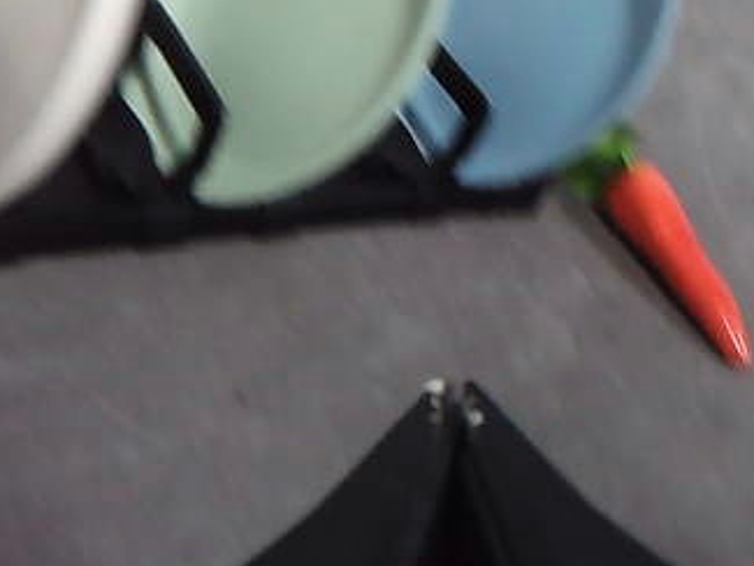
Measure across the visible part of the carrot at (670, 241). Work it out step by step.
True span ≈ 13.1 cm
Opposite edges: (617, 172), (748, 341)
Span in the image = √((748 − 617)² + (341 − 172)²) = 214 px
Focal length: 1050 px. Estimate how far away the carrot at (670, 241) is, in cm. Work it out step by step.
Depth = focal length × true span ÷ span in the image = 1050 × 13.1 ÷ 214 = 64.3 cm
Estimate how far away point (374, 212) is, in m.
0.57
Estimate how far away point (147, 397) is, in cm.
43.2
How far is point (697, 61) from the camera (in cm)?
90.9
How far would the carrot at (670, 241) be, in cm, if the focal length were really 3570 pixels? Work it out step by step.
Depth = focal length × true span ÷ span in the image = 3570 × 13.1 ÷ 214 = 218.5 cm
